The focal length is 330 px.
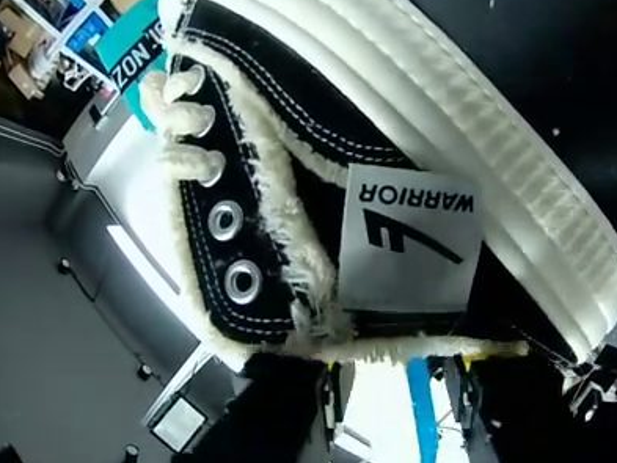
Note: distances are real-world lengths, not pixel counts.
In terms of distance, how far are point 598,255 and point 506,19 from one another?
7.5 cm

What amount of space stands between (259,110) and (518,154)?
75 millimetres

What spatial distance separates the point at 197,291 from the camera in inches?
3.58

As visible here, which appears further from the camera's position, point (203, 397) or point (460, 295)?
point (203, 397)

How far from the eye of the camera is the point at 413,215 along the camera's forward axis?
77 mm

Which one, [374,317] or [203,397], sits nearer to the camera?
[374,317]

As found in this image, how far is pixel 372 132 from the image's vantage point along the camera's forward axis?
0.081 meters

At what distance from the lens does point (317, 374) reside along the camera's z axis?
0.078 meters

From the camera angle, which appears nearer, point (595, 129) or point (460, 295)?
point (595, 129)

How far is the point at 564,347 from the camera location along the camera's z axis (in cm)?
7.8

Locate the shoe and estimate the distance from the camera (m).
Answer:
(386, 101), 0.077 m

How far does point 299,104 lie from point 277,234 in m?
0.036

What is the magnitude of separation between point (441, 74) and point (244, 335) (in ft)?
0.286

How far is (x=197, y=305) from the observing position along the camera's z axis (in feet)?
0.295

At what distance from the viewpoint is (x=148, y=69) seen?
382mm

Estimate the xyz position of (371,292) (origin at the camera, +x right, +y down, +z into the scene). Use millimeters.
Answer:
(16, 16, 83)

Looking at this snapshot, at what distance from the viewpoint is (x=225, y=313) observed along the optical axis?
0.289 ft

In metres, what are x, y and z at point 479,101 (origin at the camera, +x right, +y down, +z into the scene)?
(0.044, -0.035, 0.074)
